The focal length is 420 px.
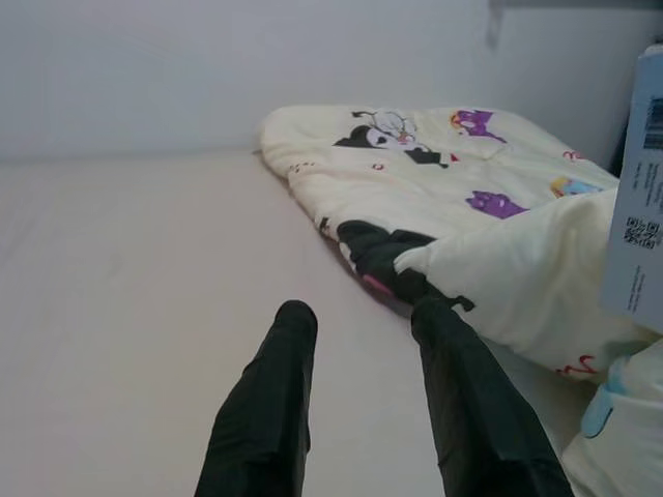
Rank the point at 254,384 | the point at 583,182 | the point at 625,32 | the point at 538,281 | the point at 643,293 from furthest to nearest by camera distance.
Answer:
the point at 625,32, the point at 583,182, the point at 538,281, the point at 643,293, the point at 254,384

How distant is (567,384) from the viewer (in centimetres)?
35.0

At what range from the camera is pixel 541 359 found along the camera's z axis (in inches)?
13.40

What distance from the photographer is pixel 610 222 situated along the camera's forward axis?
9.94 inches

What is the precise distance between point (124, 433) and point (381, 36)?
32.68 inches

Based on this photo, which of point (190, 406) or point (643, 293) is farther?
point (190, 406)

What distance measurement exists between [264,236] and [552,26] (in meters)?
0.859

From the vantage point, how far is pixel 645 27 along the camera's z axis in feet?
3.347

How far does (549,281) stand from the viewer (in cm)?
29.5

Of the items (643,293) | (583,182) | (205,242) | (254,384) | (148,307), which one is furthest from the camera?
(583,182)

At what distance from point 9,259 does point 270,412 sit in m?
0.549

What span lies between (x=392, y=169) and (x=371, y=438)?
1.417ft

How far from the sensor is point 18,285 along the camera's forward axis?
1.441 ft

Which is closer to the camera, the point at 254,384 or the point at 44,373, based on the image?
the point at 254,384

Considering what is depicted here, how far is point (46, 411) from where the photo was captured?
12.19 inches

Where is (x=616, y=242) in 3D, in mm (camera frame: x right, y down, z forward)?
(155, -4, 231)

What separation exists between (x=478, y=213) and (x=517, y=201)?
0.097 m

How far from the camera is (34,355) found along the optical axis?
35.6 cm

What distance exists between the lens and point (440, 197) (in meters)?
0.585

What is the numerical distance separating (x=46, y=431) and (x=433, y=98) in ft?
2.967

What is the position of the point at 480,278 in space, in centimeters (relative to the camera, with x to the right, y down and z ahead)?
(11.6, 2.2, 33.9)

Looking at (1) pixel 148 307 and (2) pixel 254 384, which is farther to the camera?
(1) pixel 148 307

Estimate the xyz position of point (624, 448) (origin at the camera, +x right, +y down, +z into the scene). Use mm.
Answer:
(169, 116, 246)
